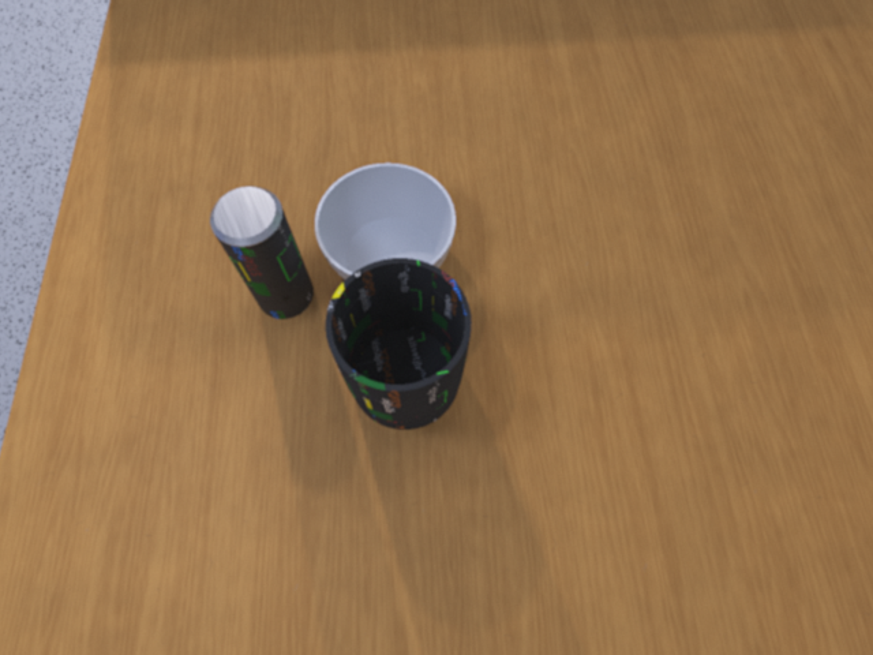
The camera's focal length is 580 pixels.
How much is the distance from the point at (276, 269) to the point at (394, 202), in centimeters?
16.0
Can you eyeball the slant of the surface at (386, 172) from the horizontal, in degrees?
82
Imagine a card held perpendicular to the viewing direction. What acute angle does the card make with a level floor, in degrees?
24
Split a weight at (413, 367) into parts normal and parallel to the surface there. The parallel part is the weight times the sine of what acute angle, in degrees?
0
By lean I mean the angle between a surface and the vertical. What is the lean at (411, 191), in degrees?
15
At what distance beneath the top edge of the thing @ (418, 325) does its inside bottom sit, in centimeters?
11.4
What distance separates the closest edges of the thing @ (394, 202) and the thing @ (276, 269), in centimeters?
1.7
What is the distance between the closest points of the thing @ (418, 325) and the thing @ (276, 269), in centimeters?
6.1
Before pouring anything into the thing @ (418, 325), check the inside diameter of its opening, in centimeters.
9.4
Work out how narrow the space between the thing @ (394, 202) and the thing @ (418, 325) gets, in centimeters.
1.3
